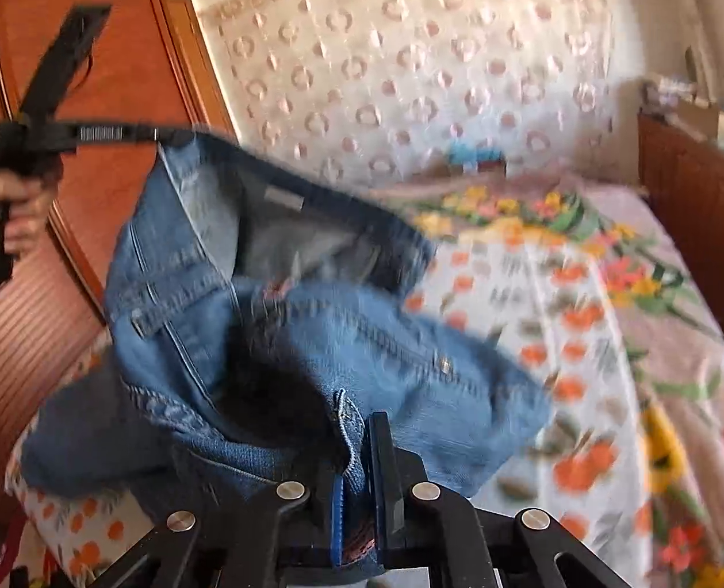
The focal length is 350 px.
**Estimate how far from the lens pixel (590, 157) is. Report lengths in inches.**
63.4 inches

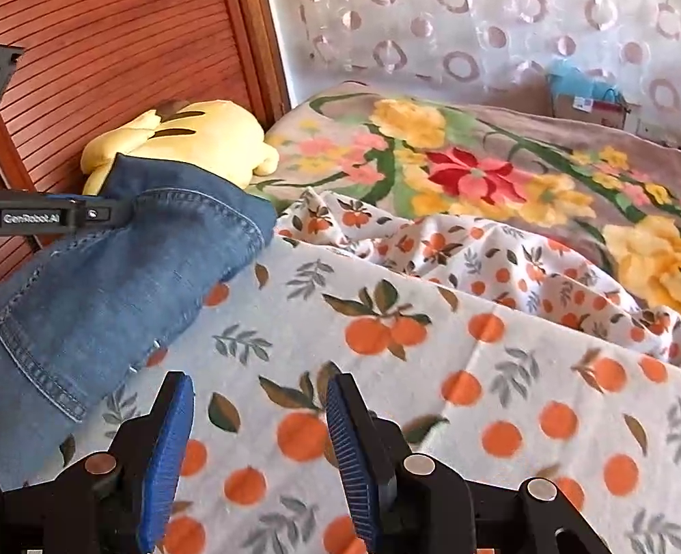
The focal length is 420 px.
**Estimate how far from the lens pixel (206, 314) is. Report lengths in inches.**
9.2 inches

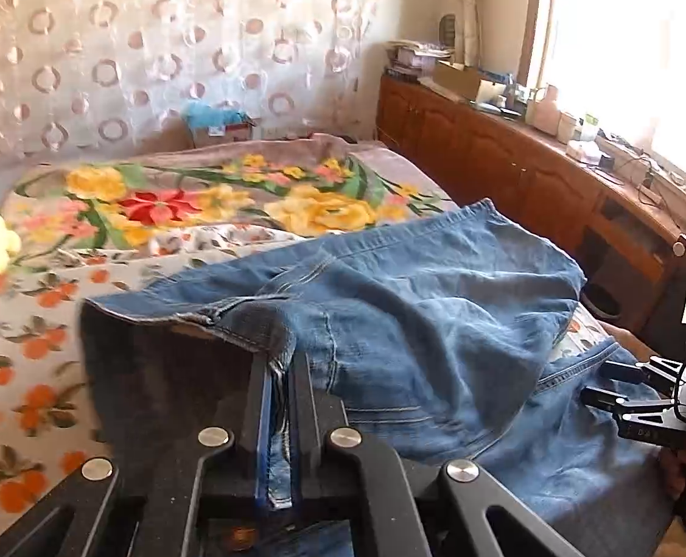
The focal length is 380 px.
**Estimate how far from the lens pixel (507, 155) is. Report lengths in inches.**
58.7 inches

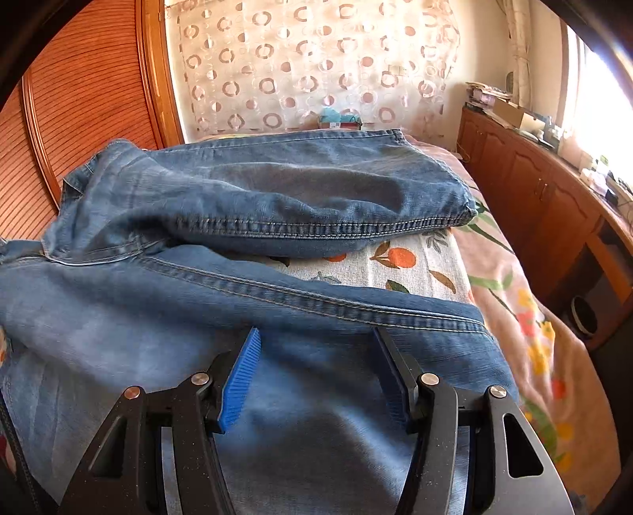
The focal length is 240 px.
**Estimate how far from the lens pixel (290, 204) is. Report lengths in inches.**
6.0 inches

